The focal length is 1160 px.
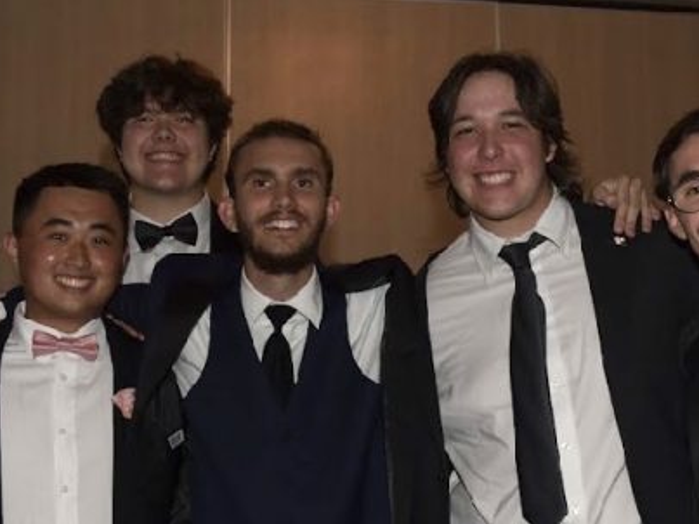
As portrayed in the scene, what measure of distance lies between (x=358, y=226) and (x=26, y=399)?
2.79 m

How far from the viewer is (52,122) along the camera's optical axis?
4.91 m

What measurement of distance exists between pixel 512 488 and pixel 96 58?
129 inches

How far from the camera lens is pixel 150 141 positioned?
340 centimetres

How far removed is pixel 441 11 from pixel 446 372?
3.01 m

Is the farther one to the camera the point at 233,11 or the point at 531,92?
the point at 233,11

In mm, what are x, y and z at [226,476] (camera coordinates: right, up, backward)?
(-244, -425, -2291)

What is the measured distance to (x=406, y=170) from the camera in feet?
16.7

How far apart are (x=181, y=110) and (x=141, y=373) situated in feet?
4.22

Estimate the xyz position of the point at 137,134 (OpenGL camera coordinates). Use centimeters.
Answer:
(-62, 37, -343)

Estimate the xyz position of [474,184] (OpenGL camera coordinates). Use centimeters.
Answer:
(26, 16, -246)

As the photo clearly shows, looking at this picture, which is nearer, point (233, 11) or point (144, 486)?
point (144, 486)

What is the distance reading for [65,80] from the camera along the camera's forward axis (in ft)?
16.2

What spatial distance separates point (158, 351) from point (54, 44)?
2936mm

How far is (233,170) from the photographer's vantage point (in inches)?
100

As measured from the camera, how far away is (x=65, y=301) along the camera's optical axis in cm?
243

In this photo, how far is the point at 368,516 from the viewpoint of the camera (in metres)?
2.30

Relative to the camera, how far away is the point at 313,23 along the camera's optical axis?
504 cm

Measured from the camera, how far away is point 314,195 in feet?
8.10

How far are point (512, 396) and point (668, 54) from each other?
3406 mm

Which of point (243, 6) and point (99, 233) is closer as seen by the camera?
point (99, 233)
